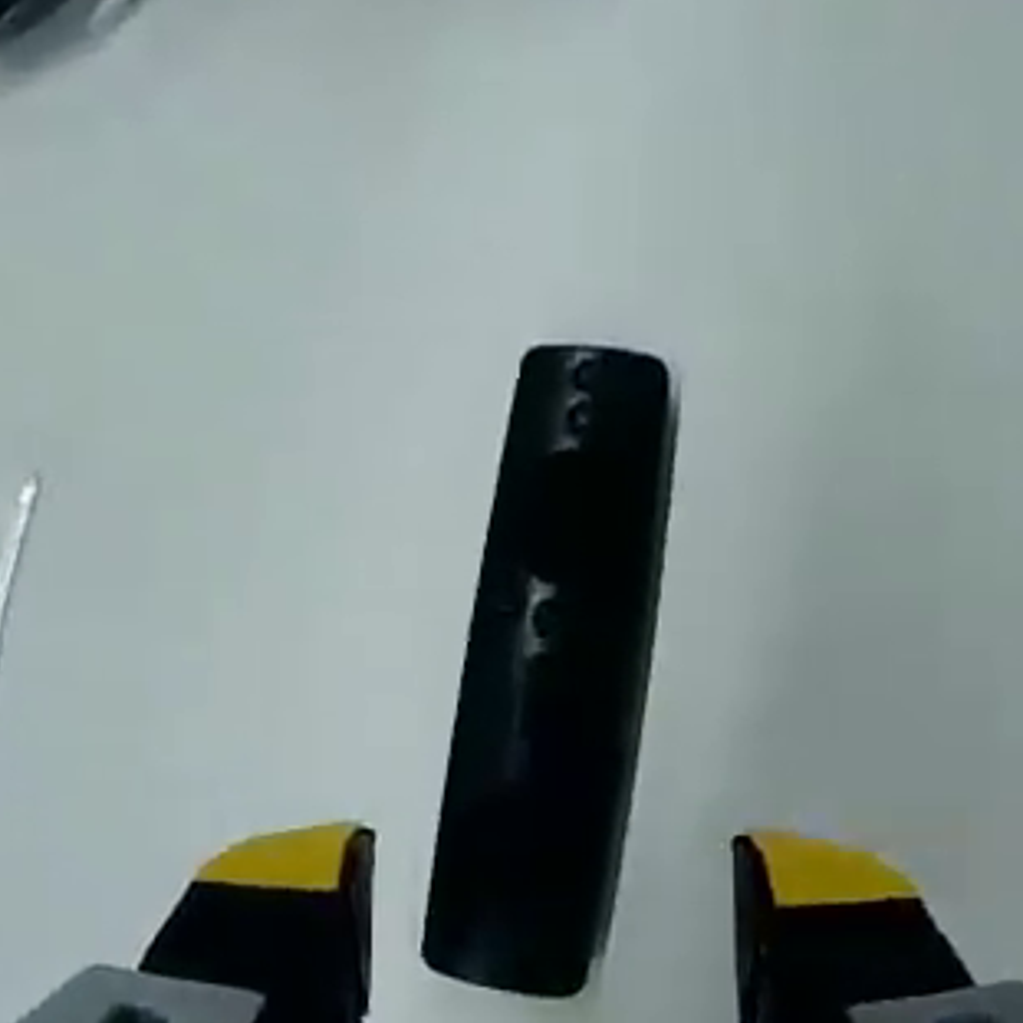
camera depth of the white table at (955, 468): 0.160 m.
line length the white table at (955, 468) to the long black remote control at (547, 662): 0.115 m.
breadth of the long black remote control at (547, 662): 0.039 m.
